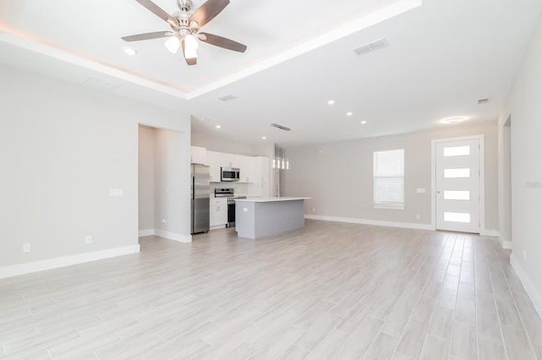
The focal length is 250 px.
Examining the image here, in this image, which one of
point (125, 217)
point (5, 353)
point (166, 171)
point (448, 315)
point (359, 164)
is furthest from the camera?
point (359, 164)

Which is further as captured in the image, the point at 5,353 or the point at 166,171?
the point at 166,171

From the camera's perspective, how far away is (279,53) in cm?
326

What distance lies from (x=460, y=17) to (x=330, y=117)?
333cm

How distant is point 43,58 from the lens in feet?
10.4

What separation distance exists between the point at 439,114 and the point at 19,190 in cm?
766

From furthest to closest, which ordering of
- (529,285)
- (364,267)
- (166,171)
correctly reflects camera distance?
(166,171) → (364,267) → (529,285)

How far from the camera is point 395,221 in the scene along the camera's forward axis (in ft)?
24.3

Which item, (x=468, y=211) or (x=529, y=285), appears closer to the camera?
(x=529, y=285)

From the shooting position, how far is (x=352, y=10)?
2523 millimetres

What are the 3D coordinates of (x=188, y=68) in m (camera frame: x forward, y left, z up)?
(3.72, 1.25, 1.67)

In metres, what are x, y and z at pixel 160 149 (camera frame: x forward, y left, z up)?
(6.00, 2.71, 0.74)

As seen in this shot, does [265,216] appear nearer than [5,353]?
No

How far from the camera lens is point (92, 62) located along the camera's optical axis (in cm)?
345

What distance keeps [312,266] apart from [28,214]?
165 inches

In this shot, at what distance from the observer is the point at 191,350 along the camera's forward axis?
1791 millimetres

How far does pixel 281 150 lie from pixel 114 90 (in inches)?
253

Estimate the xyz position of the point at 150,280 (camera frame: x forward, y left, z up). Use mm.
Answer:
(3167, 1580, -1316)

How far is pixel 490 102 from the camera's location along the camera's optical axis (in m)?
4.73

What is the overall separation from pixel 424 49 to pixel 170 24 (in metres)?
2.80

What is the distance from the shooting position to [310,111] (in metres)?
5.31

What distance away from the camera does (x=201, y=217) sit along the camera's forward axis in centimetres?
627

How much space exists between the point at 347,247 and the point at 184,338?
12.3 feet
